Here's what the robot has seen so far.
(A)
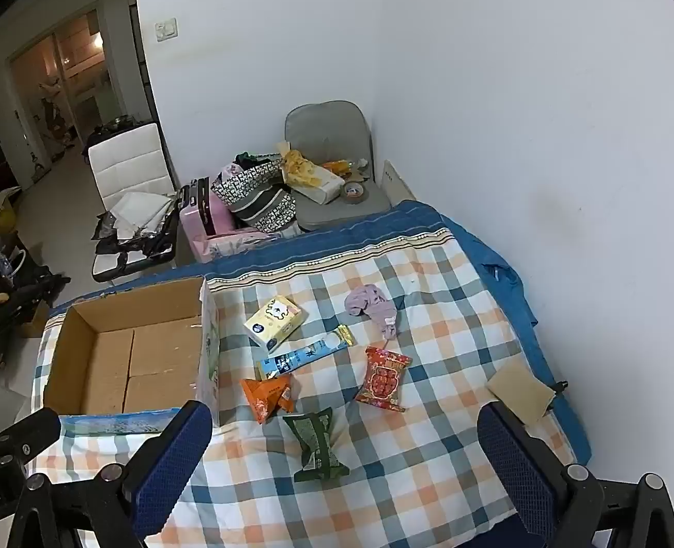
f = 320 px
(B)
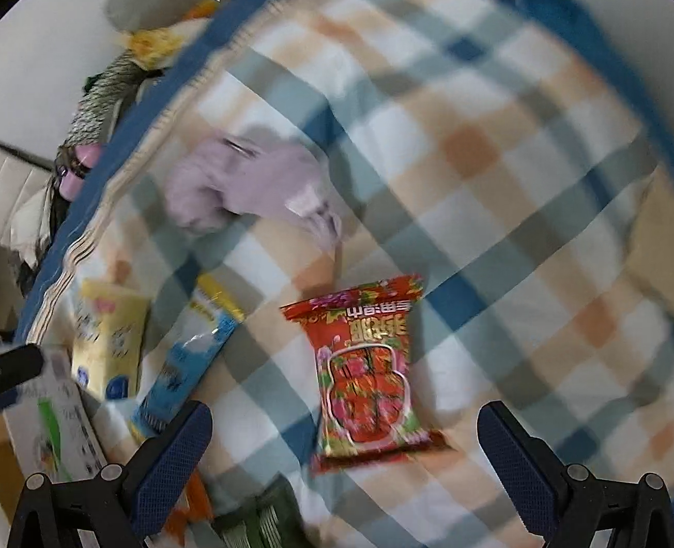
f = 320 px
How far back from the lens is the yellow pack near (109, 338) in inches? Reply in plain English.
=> Measured from the camera, the yellow pack near (109, 338) is 7.6 inches away.
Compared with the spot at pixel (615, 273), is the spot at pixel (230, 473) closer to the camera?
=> No.
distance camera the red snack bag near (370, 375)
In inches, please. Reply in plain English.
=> Relative to the camera, the red snack bag near (370, 375) sits at a depth of 6.7 inches.
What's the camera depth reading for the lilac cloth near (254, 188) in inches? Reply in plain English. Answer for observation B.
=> The depth of the lilac cloth near (254, 188) is 6.9 inches.
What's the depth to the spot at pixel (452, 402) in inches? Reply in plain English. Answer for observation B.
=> The spot at pixel (452, 402) sits 6.9 inches from the camera.
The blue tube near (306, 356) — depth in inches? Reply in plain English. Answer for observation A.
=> The distance between the lens and the blue tube near (306, 356) is 21.0 inches.
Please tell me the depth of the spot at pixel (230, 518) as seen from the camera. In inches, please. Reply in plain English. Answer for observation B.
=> The distance from the camera to the spot at pixel (230, 518) is 7.2 inches.
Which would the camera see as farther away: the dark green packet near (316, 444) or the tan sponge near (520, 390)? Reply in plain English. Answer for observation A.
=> Checking the dark green packet near (316, 444) against the tan sponge near (520, 390), the farther from the camera turns out to be the tan sponge.
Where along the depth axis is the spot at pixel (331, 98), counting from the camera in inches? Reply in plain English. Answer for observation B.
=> The spot at pixel (331, 98) appears at a camera distance of 7.6 inches.
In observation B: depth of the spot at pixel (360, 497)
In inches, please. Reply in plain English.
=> The distance from the camera to the spot at pixel (360, 497) is 6.8 inches.
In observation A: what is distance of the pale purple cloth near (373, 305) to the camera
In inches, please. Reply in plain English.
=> The z-distance from the camera to the pale purple cloth near (373, 305) is 23.5 inches.
